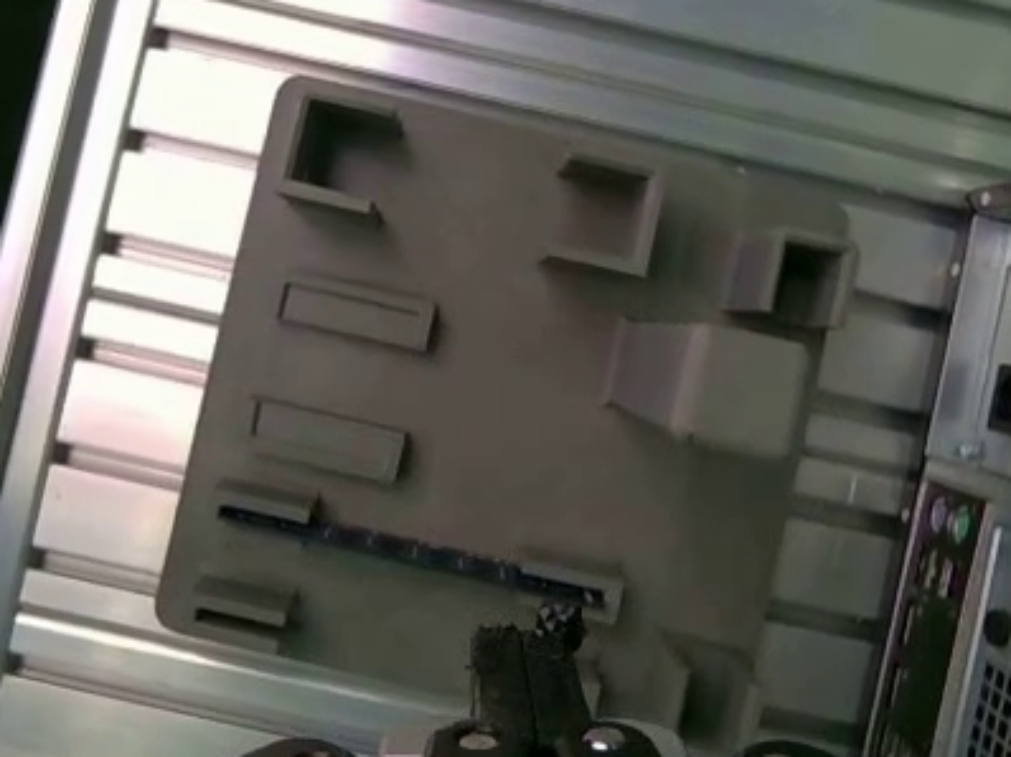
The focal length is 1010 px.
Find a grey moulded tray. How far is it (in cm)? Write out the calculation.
Position in the image: (519, 344)
Edges: (219, 340), (791, 475)
Span in pixels = sqrt((791 - 219)**2 + (475 - 340)**2) = 588 px
True span ~ 21.5 cm
Distance = focal length * true span / span in pixels = 1010 * 21.5 / 588 = 36.9 cm
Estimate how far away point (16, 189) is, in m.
0.374
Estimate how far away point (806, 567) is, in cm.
37.5
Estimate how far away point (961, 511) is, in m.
0.335
